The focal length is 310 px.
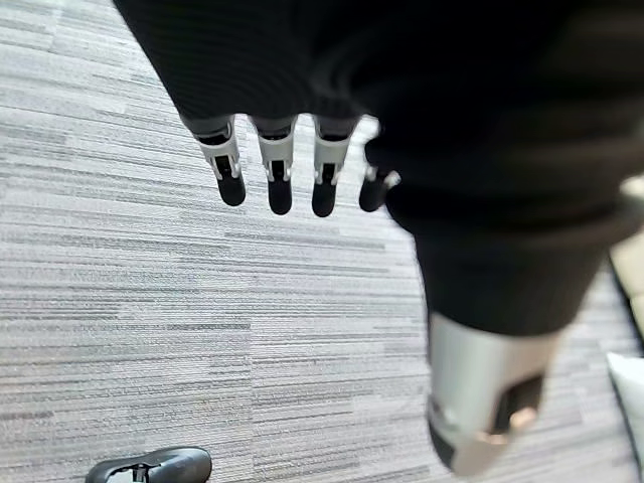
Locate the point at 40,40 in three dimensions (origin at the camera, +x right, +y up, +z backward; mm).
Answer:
(-562, 429, -606)

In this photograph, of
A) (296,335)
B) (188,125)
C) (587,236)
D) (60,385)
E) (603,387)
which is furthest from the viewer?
(603,387)

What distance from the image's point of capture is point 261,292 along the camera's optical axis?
628 millimetres

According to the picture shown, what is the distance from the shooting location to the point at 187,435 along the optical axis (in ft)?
1.676

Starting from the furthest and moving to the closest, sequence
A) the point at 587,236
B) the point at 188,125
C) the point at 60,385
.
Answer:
the point at 60,385 → the point at 188,125 → the point at 587,236

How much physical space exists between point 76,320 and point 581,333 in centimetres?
131.8

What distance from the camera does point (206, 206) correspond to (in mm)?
636

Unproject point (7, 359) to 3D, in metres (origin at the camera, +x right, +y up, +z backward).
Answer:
(-0.461, -0.144, -0.450)

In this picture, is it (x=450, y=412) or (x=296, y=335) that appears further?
(x=296, y=335)

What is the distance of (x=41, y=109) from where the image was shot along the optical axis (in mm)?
572

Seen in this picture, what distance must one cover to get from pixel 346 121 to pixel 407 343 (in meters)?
0.686

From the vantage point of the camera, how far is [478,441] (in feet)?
0.211

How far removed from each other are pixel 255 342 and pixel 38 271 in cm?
36.1

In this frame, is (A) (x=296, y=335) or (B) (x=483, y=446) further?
(A) (x=296, y=335)

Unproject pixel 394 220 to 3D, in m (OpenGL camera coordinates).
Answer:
(0.014, 0.008, -0.064)

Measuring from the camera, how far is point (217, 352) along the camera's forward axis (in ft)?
1.853

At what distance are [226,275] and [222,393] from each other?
213 mm

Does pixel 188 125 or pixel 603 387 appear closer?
pixel 188 125

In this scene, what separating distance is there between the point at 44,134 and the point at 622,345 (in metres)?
1.703

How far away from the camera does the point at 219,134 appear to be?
12.1cm

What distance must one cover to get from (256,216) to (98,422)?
432 mm

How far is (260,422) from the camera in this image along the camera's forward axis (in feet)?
1.834

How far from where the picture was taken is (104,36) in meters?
0.659
